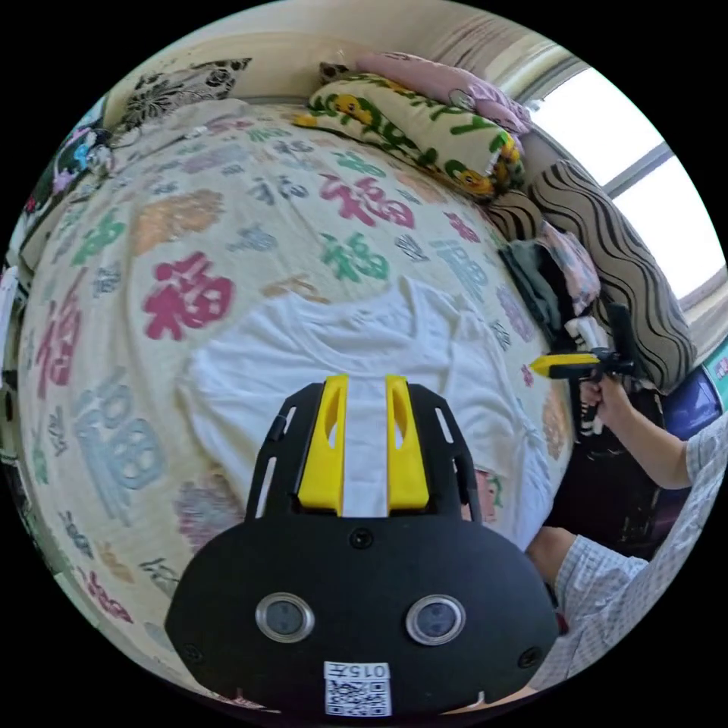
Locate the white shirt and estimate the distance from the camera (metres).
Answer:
[356, 356], 0.277 metres

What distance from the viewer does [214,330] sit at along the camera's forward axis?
0.221m

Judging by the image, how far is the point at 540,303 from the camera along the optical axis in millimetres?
530

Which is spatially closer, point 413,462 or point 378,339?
point 413,462

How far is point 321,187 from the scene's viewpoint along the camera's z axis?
35.7 cm

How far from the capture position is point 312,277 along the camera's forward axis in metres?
0.286

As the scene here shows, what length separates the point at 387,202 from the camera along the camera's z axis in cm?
42.2

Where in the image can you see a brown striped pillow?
[622,258]

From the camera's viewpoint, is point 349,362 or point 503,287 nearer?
point 349,362

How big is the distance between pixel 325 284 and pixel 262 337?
119mm

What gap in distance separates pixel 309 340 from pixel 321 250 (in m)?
0.160

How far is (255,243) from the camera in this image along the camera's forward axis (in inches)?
10.60

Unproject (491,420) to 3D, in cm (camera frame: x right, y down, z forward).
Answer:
(21.8, 8.5, 33.7)

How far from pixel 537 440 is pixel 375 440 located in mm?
411

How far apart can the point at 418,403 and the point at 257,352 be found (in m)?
0.212

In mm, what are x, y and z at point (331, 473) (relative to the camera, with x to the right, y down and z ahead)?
(-13, 35, 69)

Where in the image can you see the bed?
(189, 227)

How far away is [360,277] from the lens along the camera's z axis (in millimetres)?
315

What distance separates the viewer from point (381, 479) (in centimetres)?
24.4

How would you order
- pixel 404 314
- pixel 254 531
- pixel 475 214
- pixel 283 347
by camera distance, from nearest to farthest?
pixel 254 531
pixel 283 347
pixel 404 314
pixel 475 214
